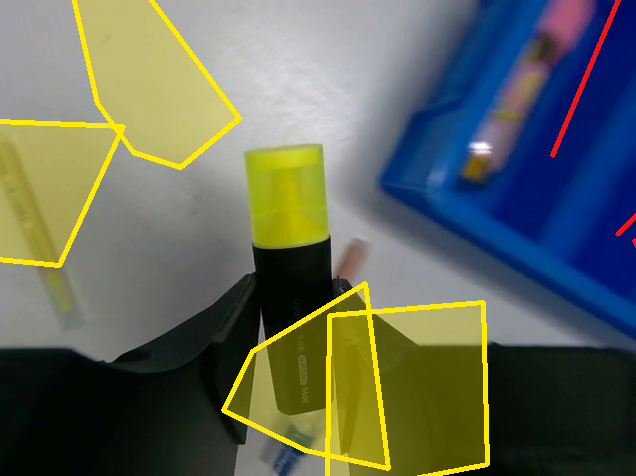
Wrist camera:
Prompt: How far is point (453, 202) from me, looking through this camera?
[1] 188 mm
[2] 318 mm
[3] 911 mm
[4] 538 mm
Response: [1]

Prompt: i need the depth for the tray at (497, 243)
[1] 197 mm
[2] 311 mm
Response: [1]

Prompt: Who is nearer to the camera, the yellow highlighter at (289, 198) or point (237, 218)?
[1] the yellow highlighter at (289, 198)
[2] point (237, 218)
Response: [1]

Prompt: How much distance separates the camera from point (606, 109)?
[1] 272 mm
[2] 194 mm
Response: [1]

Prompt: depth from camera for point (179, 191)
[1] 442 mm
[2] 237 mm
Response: [2]

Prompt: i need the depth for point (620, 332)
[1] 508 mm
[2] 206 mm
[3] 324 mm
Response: [3]

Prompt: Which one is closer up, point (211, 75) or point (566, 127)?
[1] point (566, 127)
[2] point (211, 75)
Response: [2]

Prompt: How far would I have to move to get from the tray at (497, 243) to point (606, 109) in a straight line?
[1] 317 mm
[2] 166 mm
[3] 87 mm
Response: [2]

